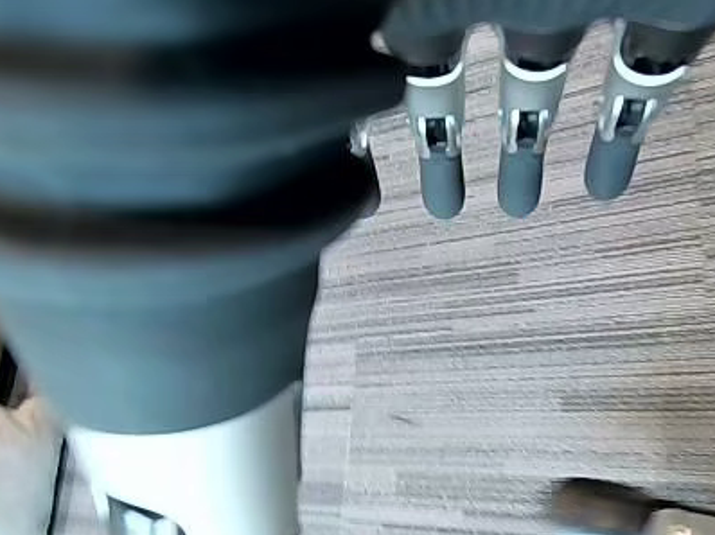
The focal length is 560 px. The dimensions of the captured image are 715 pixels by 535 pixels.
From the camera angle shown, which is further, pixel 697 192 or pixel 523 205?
pixel 697 192

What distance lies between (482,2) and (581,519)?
62.9 centimetres

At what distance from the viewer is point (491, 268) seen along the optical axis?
734 millimetres

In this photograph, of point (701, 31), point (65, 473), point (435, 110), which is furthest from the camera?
point (65, 473)

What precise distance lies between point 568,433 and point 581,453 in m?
0.025

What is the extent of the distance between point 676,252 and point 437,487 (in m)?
0.397

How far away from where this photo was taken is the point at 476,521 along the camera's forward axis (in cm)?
64.2

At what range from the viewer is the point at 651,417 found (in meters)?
0.577

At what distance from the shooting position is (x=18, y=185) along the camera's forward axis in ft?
0.169

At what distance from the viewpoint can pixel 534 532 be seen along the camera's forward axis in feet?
1.985

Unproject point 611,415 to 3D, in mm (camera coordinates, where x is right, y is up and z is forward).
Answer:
(284, -166, 600)

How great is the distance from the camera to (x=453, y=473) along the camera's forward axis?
26.61 inches

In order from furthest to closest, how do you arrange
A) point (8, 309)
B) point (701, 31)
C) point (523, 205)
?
point (523, 205) > point (701, 31) > point (8, 309)

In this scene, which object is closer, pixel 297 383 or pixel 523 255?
pixel 297 383

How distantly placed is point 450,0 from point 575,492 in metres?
0.636

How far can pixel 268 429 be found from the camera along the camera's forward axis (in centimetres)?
7.4

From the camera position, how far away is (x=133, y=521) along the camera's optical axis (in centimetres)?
8.1

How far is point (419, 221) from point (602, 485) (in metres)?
0.424

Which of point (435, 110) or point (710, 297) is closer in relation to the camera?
point (435, 110)

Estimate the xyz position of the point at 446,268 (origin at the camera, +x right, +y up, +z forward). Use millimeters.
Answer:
(123, -2, 771)

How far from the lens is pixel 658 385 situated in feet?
1.912

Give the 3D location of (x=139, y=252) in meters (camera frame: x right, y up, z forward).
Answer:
(-0.019, 0.001, 0.052)

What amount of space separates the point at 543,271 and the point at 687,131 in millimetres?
226
